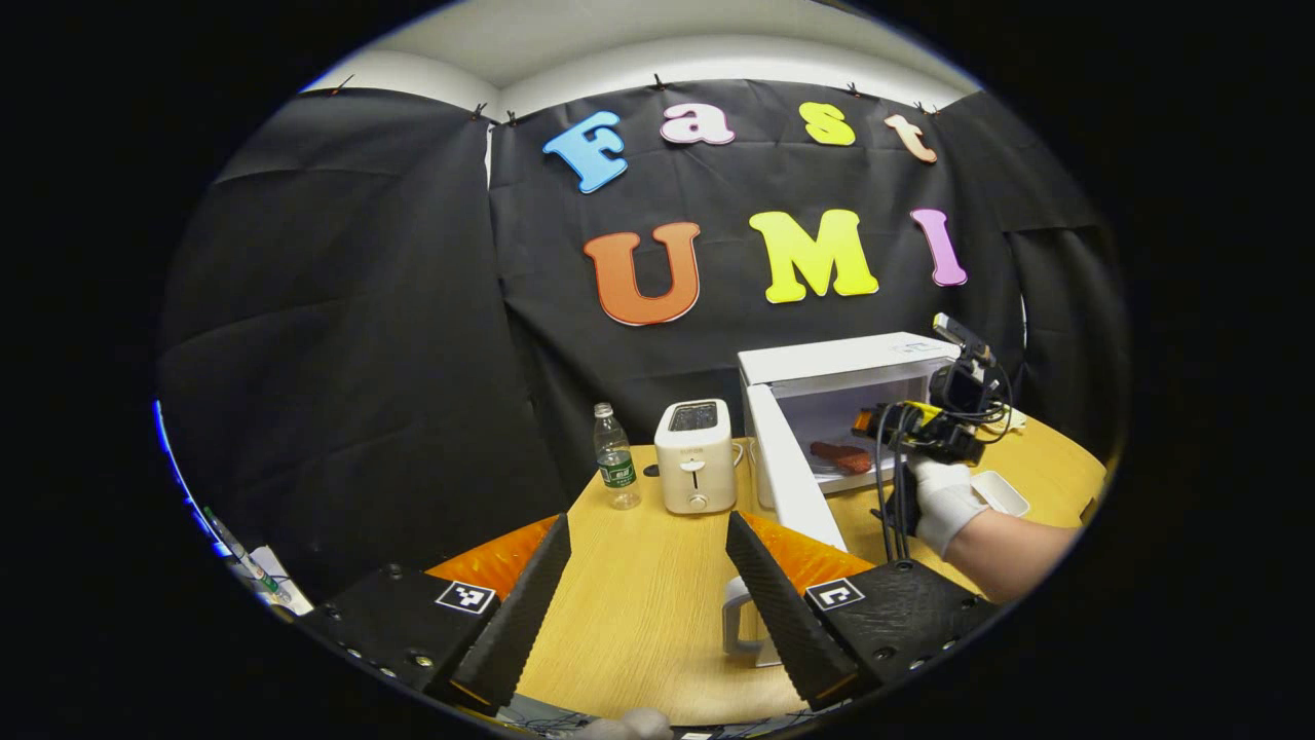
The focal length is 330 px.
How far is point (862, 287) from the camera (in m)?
0.75
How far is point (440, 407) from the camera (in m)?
0.63
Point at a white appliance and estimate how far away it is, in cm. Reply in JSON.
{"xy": [691, 440], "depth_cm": 45.9}
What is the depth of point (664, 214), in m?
0.77
